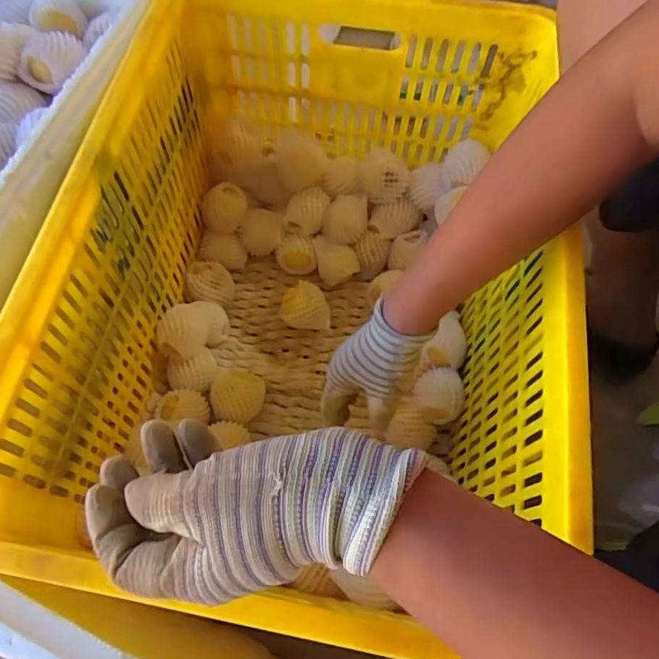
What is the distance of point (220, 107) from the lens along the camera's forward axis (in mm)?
681

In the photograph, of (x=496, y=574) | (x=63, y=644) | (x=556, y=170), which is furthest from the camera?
(x=556, y=170)

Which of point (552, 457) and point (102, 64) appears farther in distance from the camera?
point (102, 64)

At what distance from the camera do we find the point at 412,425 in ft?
1.922

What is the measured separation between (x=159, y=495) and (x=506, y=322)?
0.384m

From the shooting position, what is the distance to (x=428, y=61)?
0.596 meters

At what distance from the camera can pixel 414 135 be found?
68.2cm

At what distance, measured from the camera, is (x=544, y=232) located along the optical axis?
36.6 cm

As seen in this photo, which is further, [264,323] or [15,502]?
[264,323]

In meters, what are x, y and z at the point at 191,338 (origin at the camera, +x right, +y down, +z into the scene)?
(-0.175, 0.013, 0.620)

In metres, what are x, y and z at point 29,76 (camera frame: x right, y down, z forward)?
(-0.322, -0.268, 0.545)

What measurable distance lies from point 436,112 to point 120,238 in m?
0.413

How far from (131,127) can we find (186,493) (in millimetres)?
417

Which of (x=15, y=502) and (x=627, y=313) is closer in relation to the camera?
(x=15, y=502)

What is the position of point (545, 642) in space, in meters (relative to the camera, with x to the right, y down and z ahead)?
(0.074, 0.108, 0.166)

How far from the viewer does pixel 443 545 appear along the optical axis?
181 millimetres

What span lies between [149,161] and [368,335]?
1.001 feet

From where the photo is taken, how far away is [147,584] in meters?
0.205

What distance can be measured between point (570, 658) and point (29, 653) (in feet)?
0.948

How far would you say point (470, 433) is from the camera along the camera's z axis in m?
0.532

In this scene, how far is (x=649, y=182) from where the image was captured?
0.389 meters

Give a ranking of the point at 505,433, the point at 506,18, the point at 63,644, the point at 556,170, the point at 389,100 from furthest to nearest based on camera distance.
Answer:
the point at 389,100 > the point at 506,18 > the point at 505,433 > the point at 556,170 > the point at 63,644

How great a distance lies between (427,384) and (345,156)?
34.2cm
